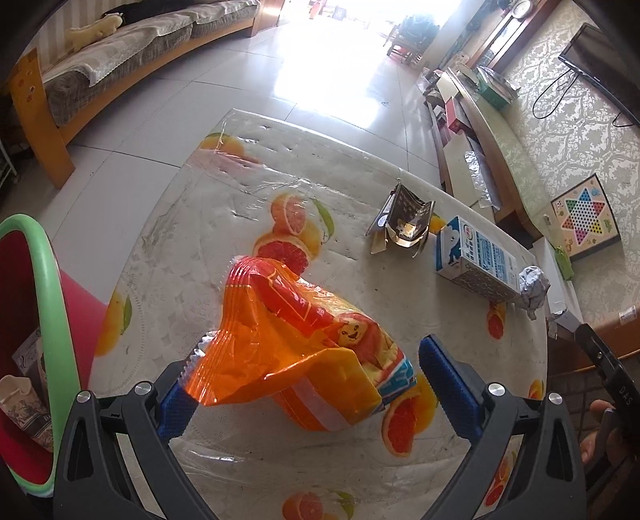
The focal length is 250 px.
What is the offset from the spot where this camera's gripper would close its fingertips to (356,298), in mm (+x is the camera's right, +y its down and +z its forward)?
(27, -13, 55)

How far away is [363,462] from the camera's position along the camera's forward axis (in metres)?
0.14

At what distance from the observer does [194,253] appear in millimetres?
158

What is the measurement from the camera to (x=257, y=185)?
7.71 inches

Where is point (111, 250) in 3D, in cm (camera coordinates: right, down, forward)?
(-59.0, -5.4, 50.8)

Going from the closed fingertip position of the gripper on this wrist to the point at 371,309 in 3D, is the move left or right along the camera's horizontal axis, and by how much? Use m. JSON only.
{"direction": "right", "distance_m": 0.040}

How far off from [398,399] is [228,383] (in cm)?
14.7

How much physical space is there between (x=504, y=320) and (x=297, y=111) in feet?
3.67

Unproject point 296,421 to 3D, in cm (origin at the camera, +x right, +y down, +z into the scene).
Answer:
(-1.2, 7.7, 10.8)

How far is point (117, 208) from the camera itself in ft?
1.80

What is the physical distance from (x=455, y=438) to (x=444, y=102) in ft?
5.78

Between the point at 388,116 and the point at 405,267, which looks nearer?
the point at 405,267

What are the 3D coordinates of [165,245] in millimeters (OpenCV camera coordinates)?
(-113, -18, 153)

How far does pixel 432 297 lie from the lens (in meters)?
0.21

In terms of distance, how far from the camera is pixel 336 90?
115.9 cm

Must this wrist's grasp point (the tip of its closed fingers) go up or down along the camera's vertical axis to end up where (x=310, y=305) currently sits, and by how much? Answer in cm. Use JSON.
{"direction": "up", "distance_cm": 1.9}

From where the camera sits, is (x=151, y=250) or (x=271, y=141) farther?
(x=271, y=141)

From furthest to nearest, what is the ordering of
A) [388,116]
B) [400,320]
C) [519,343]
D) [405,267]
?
1. [388,116]
2. [519,343]
3. [405,267]
4. [400,320]

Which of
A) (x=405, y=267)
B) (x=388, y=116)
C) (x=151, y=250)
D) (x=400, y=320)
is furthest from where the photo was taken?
(x=388, y=116)

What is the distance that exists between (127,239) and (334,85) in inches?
53.97

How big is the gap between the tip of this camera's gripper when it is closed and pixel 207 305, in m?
0.08

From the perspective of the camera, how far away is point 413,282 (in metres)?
0.21

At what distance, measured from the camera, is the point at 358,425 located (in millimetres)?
149

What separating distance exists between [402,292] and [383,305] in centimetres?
2.4

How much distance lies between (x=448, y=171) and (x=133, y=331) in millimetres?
1249

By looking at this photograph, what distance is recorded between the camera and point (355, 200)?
0.22m

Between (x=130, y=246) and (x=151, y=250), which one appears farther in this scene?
(x=130, y=246)
